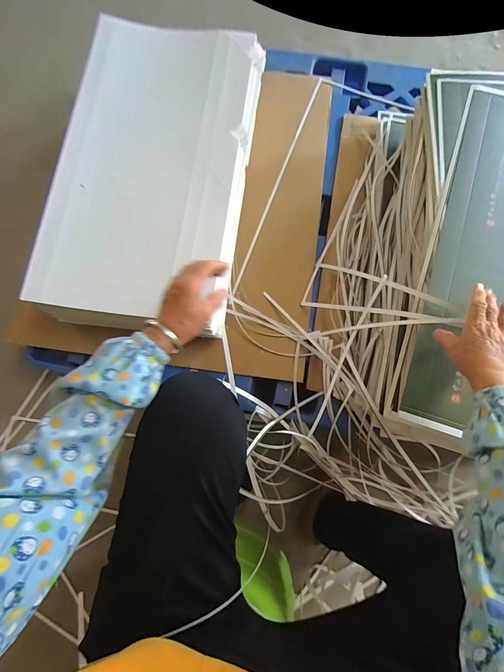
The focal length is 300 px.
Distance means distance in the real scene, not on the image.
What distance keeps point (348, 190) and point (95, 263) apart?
0.623 m

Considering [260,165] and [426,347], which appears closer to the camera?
[426,347]

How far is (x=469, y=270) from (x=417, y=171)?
0.247 meters

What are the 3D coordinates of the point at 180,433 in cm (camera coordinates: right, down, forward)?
(-9.2, 12.5, 38.7)

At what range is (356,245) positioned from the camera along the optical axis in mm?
707

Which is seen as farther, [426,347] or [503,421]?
[426,347]

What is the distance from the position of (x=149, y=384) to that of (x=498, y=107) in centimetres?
84.5

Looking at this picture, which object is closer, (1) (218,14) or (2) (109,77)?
(2) (109,77)

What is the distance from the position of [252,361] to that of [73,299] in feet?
1.330

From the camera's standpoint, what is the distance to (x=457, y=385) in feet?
1.585

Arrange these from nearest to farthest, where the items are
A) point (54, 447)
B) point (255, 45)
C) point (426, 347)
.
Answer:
point (54, 447) < point (426, 347) < point (255, 45)

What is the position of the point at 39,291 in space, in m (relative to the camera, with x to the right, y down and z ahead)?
(-0.408, -0.085, 0.577)

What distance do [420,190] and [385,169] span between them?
0.150 meters

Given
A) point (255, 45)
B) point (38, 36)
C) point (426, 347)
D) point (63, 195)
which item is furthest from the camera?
point (38, 36)

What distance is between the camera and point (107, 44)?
65.6cm

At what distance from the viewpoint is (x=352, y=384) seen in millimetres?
583

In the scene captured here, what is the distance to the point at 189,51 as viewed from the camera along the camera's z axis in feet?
2.177

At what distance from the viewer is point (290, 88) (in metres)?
0.794

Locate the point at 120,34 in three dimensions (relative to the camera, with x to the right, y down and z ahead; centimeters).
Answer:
(-28.8, -66.2, 66.0)

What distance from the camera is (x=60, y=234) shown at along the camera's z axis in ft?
1.940

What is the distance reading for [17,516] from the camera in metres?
0.253

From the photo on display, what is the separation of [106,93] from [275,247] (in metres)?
0.477

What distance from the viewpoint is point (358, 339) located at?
65.1cm
